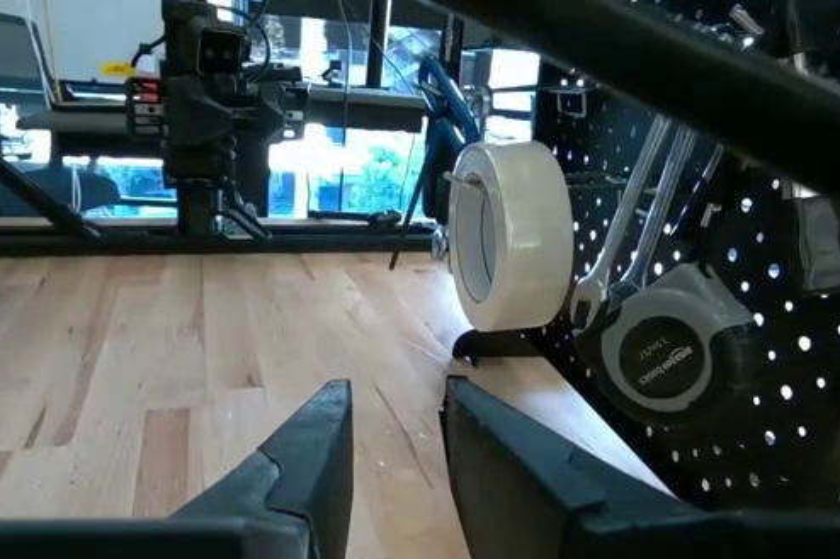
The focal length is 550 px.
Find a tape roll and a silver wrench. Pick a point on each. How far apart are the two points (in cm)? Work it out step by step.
Tape roll: at (512, 235), depth ≈ 29.5 cm
Silver wrench: at (590, 289), depth ≈ 28.6 cm
Gap across the image ≈ 4.8 cm
Depth gap = 29.5 − 28.6 = 0.9 cm
Distance = √(gap across the image² + depth gap²) = √(4.8² + 0.9²) = 4.9 cm
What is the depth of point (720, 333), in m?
0.220
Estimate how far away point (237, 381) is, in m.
0.443
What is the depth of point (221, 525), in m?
0.036
